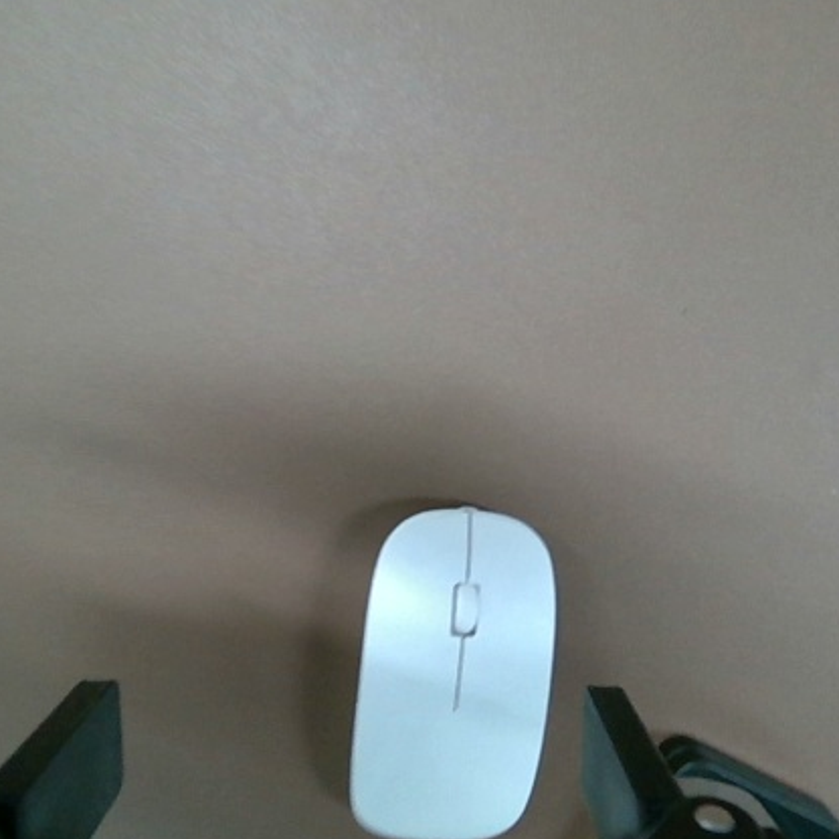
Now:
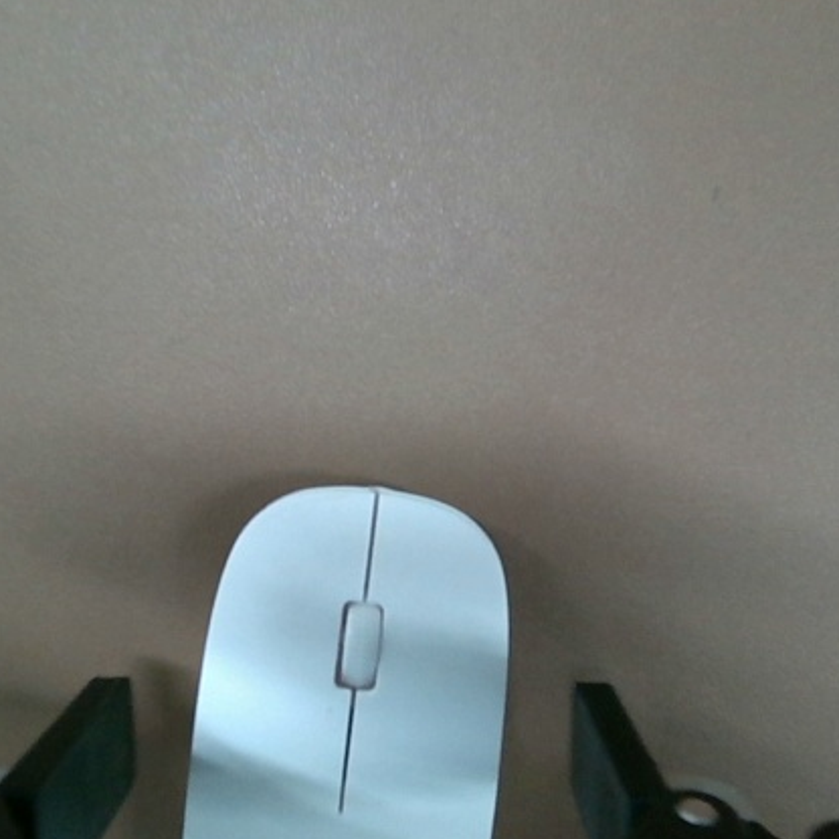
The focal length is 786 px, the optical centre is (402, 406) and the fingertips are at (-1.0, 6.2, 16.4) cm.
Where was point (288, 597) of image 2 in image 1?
[420, 580]
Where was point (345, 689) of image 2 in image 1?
[457, 636]
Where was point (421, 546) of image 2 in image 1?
[501, 549]
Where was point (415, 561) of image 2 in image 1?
[497, 558]
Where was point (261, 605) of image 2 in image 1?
[404, 584]
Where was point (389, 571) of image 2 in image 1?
[481, 563]
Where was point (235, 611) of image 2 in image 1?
[388, 587]
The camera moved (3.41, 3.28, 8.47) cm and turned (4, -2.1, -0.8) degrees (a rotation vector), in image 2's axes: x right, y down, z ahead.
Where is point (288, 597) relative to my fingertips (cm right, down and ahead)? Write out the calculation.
Same point in image 1: (420, 580)
Lens distortion: small
With the camera's turn undone = (420, 580) rotated by (-4, 2.1, 0.8) degrees = (447, 639)
Disparity in x = 447 − 288 = 159 px
Pixels from centre = 447 − 402 = 45 px
Depth = (focal length × move right − pixels from centre × move ahead) ÷ disparity = (786 × 3.41 − 45 × 8.47) ÷ 159 = (2680.26 − 381.15) ÷ 159 = 2299.11 ÷ 159 = 14.5 cm
Right of the camera = (x − centre x) × depth ÷ focal length = (288 − 402) × 14.5 ÷ 786 = -2.1 cm
Down from the camera = (y − centre y) × depth ÷ focal length = (597 − 406) × 14.5 ÷ 786 = 3.5 cm
Offset = (right, down, depth) − fingertips = (-2.1, 3.5, 14.5) − (-1.0, 6.2, 16.4) = (-1.1, -2.7, -1.9) cm
Between the fingers? no
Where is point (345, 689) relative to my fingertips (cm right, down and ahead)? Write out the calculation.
Same point in image 1: (457, 636)
Lens distortion: small
With the camera's turn undone = (457, 636) rotated by (-4, 2.1, 0.8) degrees = (484, 699)
Disparity in x = 484 − 345 = 139 px
Pixels from centre = 484 − 402 = 82 px
Depth = (focal length × move right − pixels from centre × move ahead) ÷ disparity = (786 × 3.41 − 82 × 8.47) ÷ 139 = (2680.26 − 694.54) ÷ 139 = 1985.72 ÷ 139 = 14.3 cm
Right of the camera = (x − centre x) × depth ÷ focal length = (345 − 402) × 14.3 ÷ 786 = -1.0 cm
Down from the camera = (y − centre y) × depth ÷ focal length = (689 − 406) × 14.3 ÷ 786 = 5.1 cm
Offset = (right, down, depth) − fingertips = (-1.0, 5.1, 14.3) − (-1.0, 6.2, 16.4) = (0.0, -1.1, -2.1) cm
Between the fingers? maybe
